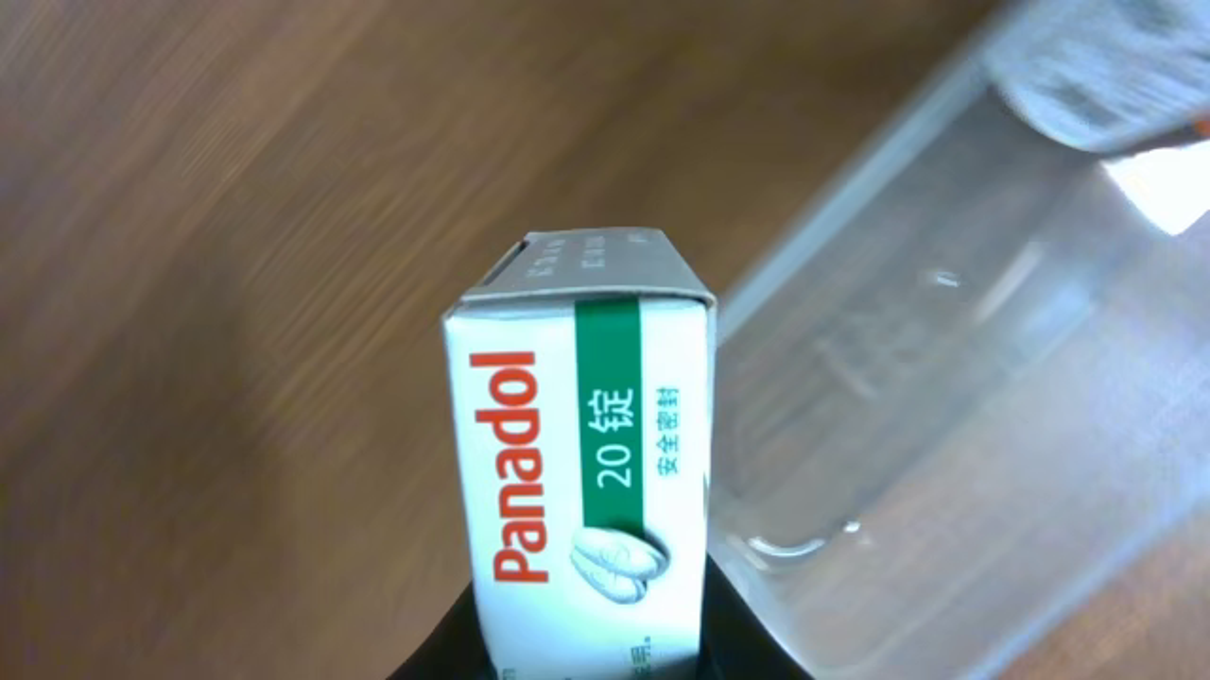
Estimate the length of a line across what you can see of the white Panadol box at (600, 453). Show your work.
Physical size ≈ 2.3 cm
Edges: (461, 456), (708, 451)
Size in pixels = sqrt((708 - 461)^2 + (456 - 451)^2) = 247 px
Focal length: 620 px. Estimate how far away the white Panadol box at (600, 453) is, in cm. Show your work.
Distance from the camera = focal length * physical size / size in pixels = 620 * 2.3 / 247 = 5.8 cm
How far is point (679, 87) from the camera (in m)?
0.273
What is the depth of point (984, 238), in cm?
26.8
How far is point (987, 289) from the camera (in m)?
0.269
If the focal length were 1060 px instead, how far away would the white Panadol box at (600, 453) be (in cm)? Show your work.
Distance from the camera = focal length * physical size / size in pixels = 1060 * 2.3 / 247 = 9.9 cm
